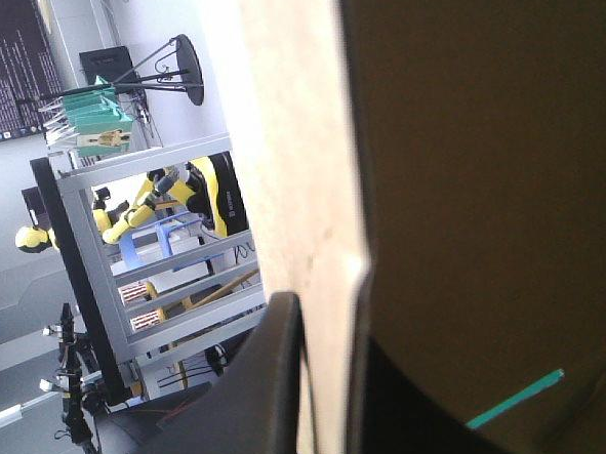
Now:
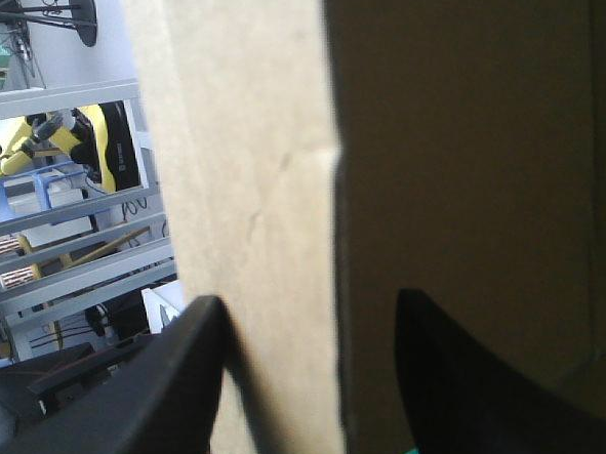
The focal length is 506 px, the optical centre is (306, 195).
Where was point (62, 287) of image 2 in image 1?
[184, 328]
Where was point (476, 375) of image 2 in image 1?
on the gripper
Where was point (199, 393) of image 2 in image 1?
on the gripper
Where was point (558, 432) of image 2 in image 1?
on the gripper
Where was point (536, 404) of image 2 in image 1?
on the gripper
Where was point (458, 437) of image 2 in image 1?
on the gripper
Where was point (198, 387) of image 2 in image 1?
on the gripper
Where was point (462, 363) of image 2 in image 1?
on the gripper
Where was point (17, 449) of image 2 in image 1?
on the gripper
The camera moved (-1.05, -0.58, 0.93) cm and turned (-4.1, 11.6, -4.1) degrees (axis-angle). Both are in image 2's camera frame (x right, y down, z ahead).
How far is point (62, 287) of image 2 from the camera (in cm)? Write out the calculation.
Same point in image 1: (184, 328)
Lens distortion: small
Corrected for the turn = (184, 328) rotated by (4.1, -11.6, 4.1) degrees = (63, 285)
Disparity in y = 285 - 287 = -2 px, too small to triangulate
Estimated depth ≈ 183.4 cm
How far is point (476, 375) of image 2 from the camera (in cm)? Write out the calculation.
Same point in image 1: it moves with the camera, so can't triangulate
Estimated depth ≈ 8.1 cm
